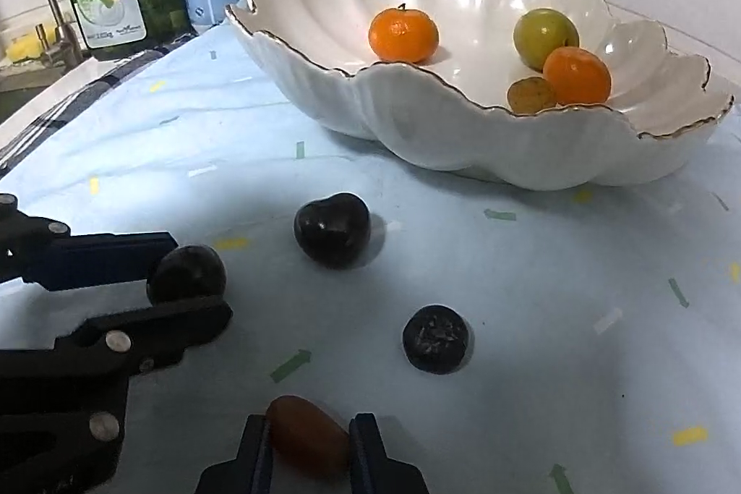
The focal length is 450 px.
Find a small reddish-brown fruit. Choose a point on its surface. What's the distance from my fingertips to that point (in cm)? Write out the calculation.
Where the fingertips would meet: pixel (314, 429), depth ≈ 12.9 cm
Small reddish-brown fruit: pixel (308, 444), depth ≈ 11.9 cm
Ahead = object depth − fingertip depth = 11.9 − 12.9 = -1.0 cm
Right of the fingertips ≈ -0.2 cm
Down from the fingertips ≈ 0.2 cm
Distance = √(ahead² + right² + down²) = √((-1.0)² + (-0.2)² + 0.2²) = 1.0 cm
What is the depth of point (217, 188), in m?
0.204
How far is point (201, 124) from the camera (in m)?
0.239
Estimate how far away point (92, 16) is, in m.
0.329
